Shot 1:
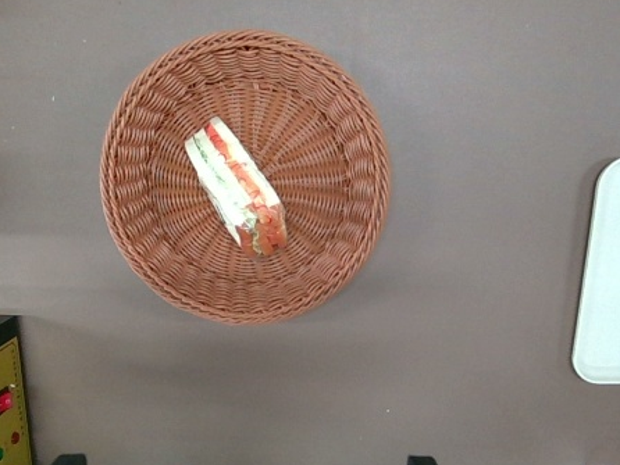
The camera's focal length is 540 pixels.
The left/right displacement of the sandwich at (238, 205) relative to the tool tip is 0.033 metres left.
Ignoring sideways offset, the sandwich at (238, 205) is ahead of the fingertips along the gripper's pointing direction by 0.334 metres.
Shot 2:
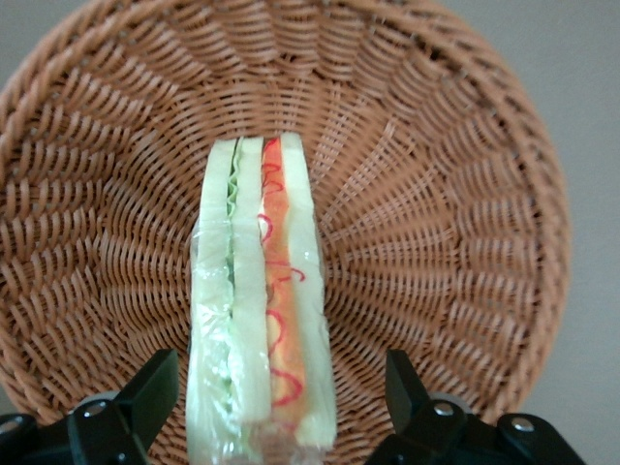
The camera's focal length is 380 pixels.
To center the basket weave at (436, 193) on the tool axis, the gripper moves 0.084 metres right and 0.068 metres up.
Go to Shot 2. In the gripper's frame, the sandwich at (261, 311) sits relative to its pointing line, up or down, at 0.030 metres up.
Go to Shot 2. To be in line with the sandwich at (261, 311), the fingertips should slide 0.007 metres left.
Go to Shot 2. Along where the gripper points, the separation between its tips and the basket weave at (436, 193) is 0.066 metres.
